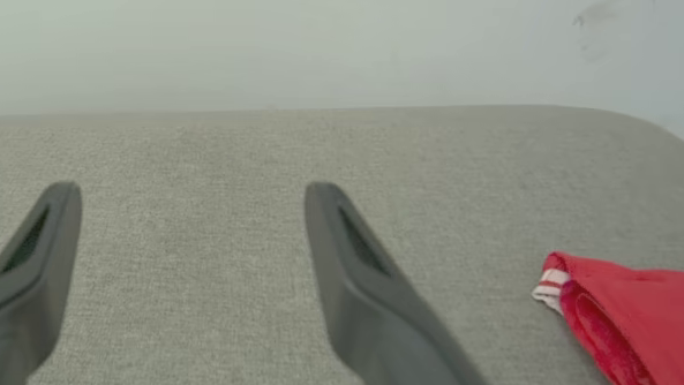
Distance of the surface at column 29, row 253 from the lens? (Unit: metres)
approximately 0.080 metres
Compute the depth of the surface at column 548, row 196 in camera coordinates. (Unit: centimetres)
approximately 41.7 centimetres
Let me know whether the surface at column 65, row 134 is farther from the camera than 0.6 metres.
no
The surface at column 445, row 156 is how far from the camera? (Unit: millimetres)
approximately 449 millimetres
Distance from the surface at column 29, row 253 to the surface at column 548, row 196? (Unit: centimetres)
approximately 38.2 centimetres
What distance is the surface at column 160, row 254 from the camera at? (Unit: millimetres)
approximately 325 millimetres
